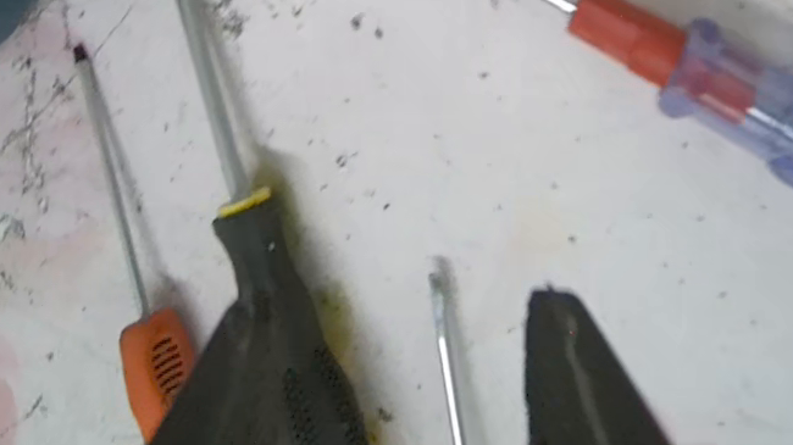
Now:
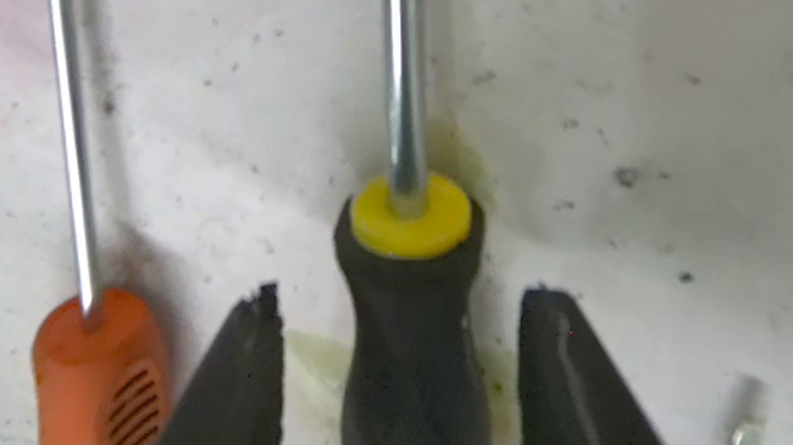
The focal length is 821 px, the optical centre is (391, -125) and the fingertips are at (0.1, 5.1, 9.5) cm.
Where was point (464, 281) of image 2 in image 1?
[270, 228]
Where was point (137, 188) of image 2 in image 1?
[159, 248]
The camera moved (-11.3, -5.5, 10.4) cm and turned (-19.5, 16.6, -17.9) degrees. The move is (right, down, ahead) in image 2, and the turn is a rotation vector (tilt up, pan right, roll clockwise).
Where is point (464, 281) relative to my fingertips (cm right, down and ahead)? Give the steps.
In image 1: (270, 228)
Lens distortion: small
Without the rotation = (270, 228) rotated by (19.5, -16.6, 17.9) degrees = (-36, -141)
Disparity in x = -36 - 464 = -500 px
Pixels from centre = -36 - 391 = -427 px
Depth = (focal length × move right - pixels from centre × move ahead) / disparity = (821 × (-11.3) - (-427) × 10.4) / (-500) = (-9277.3 - (-4440.8)) / (-500) = -4836.5 / (-500) = 9.7 cm
Right of the camera ≈ 0.9 cm
Down from the camera ≈ 4.5 cm
From the fingertips = (right, down, depth) - fingertips = (0.9, 4.5, 9.7) - (0.1, 5.1, 9.5) = (0.8, -0.6, 0.2) cm
Between the fingers? yes
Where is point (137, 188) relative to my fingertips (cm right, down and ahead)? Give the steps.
In image 1: (159, 248)
Lens distortion: small
Without the rotation = (159, 248) rotated by (19.5, -16.6, 17.9) degrees = (-168, -152)
Disparity in y = -152 - 188 = -340 px
Pixels from centre = -152 - (-125) = -27 px
Depth = (focal length × move down - pixels from centre × move ahead) / disparity = (821 × (-5.5) - (-27) × 10.4) / (-340) = (-4515.5 - (-280.8)) / (-340) = -4234.7 / (-340) = 12.5 cm
Right of the camera ≈ -3.9 cm
Down from the camera ≈ 4.5 cm
From the fingertips = (right, down, depth) - fingertips = (-3.9, 4.5, 12.5) - (0.1, 5.1, 9.5) = (-4.0, -0.6, 3.0) cm
Between the fingers? no
